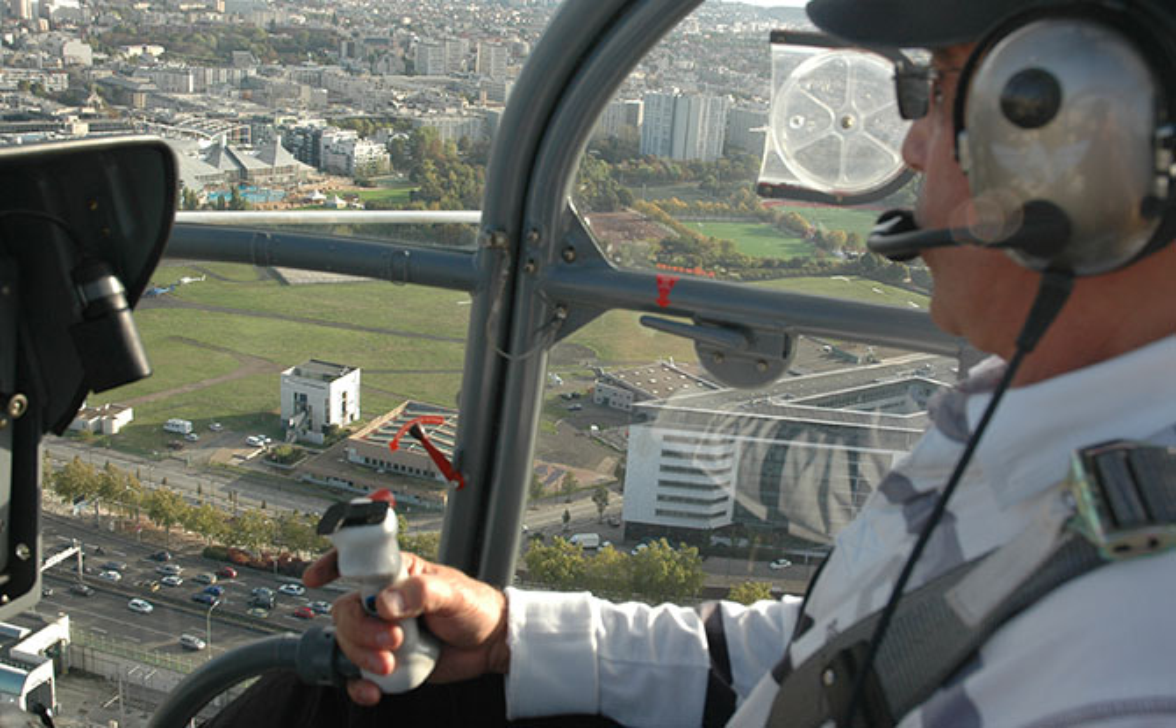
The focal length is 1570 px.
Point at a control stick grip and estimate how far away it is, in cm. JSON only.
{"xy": [376, 576], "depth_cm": 108.3}
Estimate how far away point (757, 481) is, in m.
1.48
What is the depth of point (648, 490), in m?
1.52
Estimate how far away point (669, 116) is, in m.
1.49
